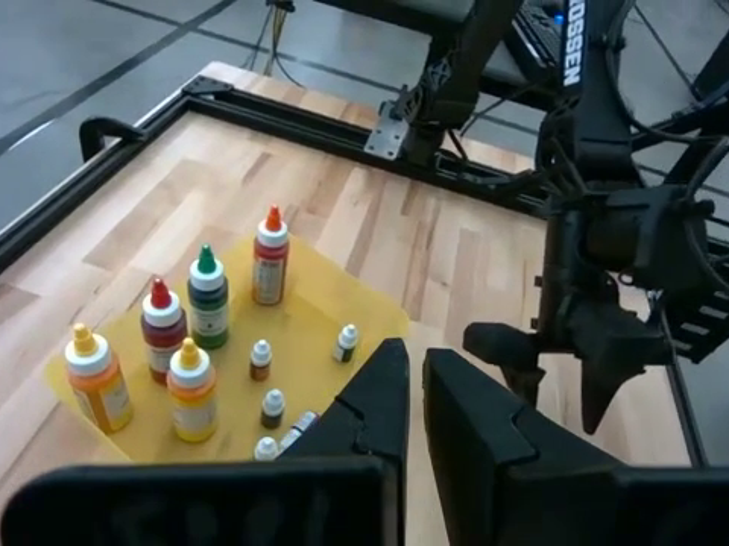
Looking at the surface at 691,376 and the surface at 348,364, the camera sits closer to the surface at 348,364.
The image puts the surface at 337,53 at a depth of 3.03m.
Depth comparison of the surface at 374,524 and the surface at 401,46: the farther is the surface at 401,46.
